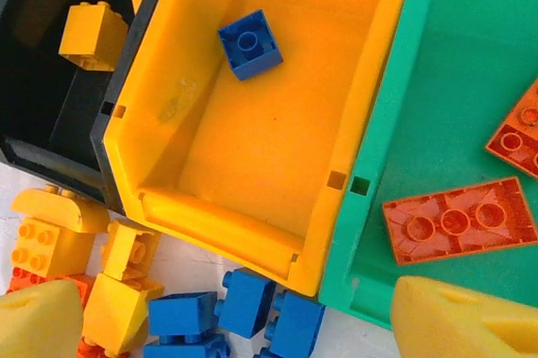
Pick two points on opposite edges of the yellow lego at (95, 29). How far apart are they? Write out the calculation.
Actual span ≈ 5.4 cm
Opposite edges: (85, 70), (103, 2)
Span in pixels = √((103 - 85)² + (70 - 2)²) = 70 px
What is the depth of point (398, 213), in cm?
21.0
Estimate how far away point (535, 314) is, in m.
0.07
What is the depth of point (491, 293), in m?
0.20
